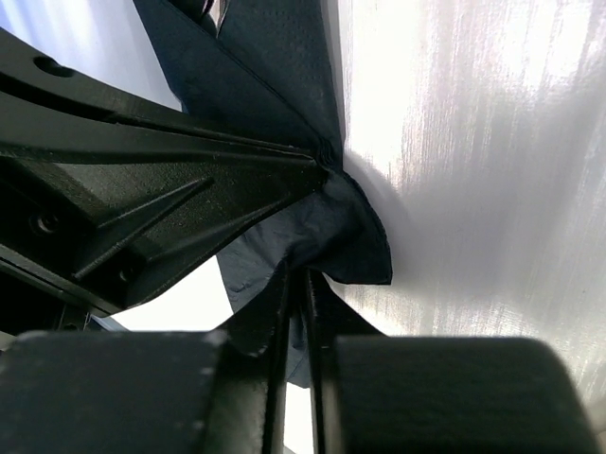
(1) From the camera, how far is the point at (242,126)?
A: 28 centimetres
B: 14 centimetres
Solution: B
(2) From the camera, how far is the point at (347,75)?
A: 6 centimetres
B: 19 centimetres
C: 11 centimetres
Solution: C
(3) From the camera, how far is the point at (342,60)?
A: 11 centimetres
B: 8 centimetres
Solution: A
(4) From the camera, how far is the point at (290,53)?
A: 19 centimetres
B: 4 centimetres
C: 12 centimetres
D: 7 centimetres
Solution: C
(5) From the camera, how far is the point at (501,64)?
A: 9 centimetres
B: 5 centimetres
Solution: A
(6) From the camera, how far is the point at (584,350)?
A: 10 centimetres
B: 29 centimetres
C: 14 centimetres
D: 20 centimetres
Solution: A
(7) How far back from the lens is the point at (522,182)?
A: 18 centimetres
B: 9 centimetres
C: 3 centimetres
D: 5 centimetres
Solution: B
